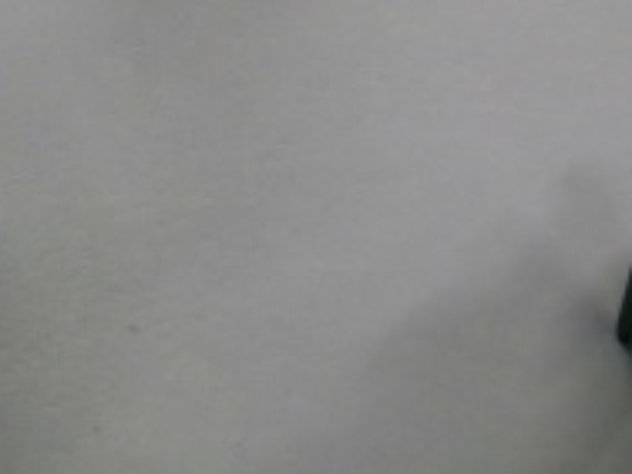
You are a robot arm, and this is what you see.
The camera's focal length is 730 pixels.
Compute the depth of point <136, 435> in camera coordinates.
Answer: 90 mm
How far do you reckon point <586, 364> is from point <364, 173>?
Answer: 40 mm
what is distance of point <95, 354> to the camera
Answer: 93 mm
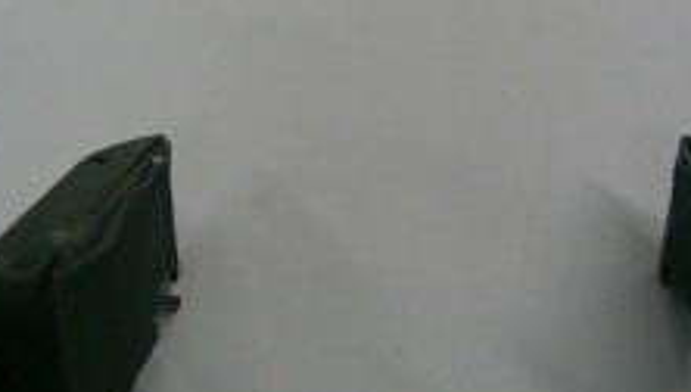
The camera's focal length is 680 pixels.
Compute the depth of point <350, 210> in camera coordinates.
Answer: 111 mm
How far do you reckon point <477, 154> is from point <484, 169>?
Answer: 3 mm
what is distance of point <412, 253> to the camera
Answer: 107 mm
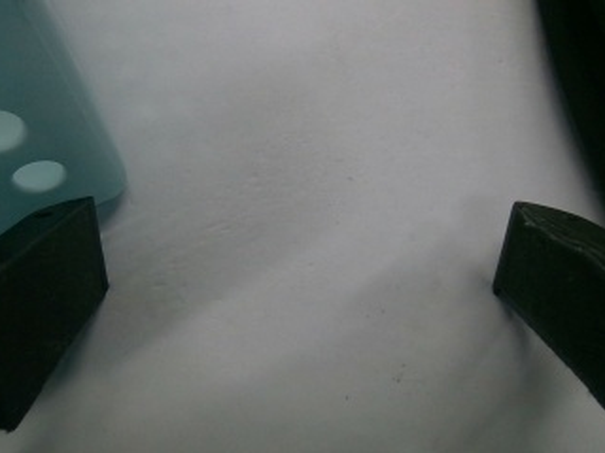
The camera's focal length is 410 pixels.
Compute the depth of point <486, 387> in camera coordinates.
Answer: 91 mm
How far do you reckon point <120, 50> is from point <409, 261>?
Answer: 104 mm
what is distance of point <25, 435> to the camera
Answer: 78 mm
